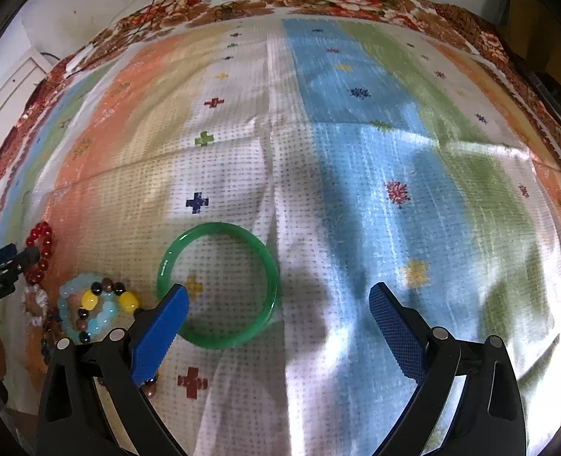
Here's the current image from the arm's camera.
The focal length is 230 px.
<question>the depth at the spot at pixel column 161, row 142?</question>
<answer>17.4 centimeters</answer>
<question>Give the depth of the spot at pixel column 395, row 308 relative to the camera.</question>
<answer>8.2 centimeters</answer>
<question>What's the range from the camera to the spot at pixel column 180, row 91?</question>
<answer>21.0 centimeters</answer>
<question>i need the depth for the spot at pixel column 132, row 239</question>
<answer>13.9 centimeters</answer>
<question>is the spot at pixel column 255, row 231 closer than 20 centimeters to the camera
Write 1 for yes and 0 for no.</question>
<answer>1</answer>
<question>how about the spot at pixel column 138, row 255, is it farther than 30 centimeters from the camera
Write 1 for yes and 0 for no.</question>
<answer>0</answer>
